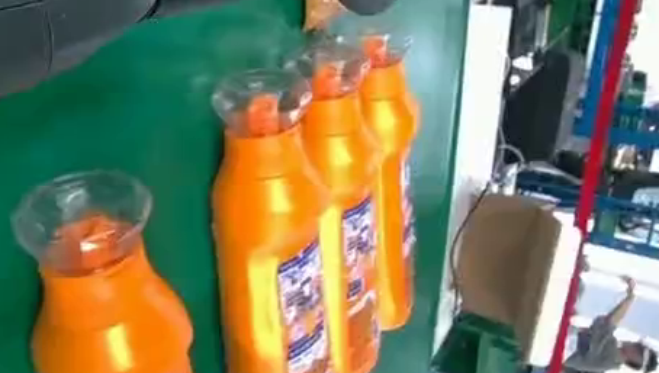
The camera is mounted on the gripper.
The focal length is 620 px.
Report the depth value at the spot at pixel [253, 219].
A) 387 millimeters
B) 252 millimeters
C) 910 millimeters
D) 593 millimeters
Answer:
A) 387 millimeters
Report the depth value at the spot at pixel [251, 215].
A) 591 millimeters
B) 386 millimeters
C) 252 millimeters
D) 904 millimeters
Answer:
B) 386 millimeters
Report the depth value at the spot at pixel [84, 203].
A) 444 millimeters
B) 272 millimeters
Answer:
B) 272 millimeters
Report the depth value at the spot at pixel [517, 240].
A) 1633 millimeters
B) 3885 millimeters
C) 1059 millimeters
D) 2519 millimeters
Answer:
C) 1059 millimeters
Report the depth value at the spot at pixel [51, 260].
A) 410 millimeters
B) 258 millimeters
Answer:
B) 258 millimeters
